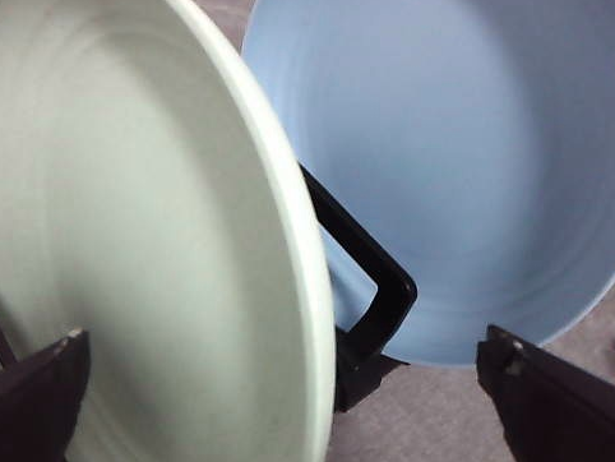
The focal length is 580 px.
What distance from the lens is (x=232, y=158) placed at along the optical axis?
15.4 centimetres

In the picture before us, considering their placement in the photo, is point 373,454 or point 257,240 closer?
point 257,240

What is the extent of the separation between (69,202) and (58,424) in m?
0.149

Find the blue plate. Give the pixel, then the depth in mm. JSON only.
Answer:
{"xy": [470, 115], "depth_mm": 253}

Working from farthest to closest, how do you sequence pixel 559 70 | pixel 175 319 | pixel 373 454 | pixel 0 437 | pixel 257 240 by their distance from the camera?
pixel 373 454, pixel 559 70, pixel 175 319, pixel 257 240, pixel 0 437

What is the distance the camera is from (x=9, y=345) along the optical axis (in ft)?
0.730

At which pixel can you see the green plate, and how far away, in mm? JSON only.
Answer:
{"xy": [126, 255], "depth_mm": 200}

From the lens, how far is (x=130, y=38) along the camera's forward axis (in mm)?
174

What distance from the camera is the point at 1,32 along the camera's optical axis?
0.198m

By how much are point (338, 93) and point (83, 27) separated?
147 mm

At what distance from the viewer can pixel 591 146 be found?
8.03 inches

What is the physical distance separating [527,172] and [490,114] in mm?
30

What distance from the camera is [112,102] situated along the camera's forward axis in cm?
19.3

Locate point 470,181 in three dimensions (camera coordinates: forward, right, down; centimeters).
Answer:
(25.8, 7.1, -2.2)

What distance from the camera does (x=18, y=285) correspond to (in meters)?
0.239

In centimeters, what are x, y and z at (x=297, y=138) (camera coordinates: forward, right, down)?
(32.2, -0.5, -5.2)

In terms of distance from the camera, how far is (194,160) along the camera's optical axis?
173mm

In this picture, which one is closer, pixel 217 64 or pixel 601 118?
pixel 217 64

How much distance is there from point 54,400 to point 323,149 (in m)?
0.239
